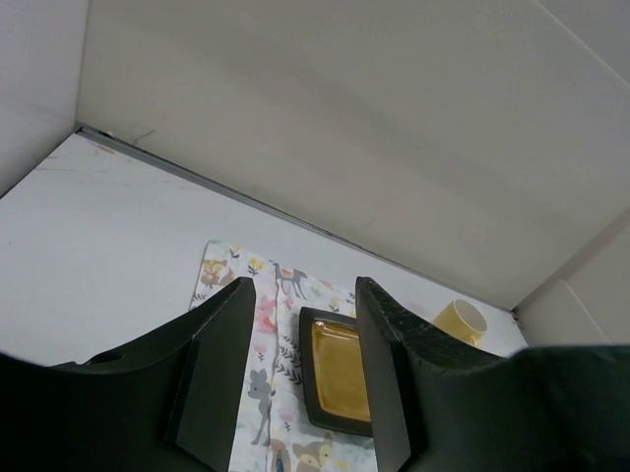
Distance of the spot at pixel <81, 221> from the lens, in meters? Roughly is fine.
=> 0.54 m
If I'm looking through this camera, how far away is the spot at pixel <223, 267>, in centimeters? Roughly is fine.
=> 62 cm
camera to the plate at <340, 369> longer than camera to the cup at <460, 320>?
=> no
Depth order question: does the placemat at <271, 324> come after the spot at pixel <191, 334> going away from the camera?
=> yes
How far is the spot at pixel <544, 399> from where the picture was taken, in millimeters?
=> 33 mm
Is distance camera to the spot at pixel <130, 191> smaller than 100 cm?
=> yes
